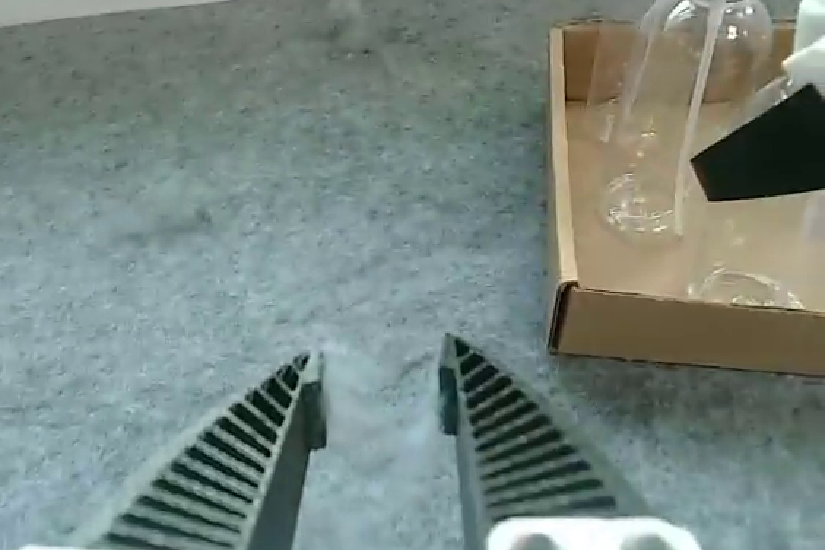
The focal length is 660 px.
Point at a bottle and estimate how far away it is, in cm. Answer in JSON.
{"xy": [703, 43], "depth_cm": 21.0}
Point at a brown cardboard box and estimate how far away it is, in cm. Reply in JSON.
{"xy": [618, 305], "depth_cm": 21.3}
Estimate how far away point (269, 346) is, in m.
0.259
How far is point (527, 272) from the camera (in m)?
0.268
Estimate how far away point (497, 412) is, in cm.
10.5
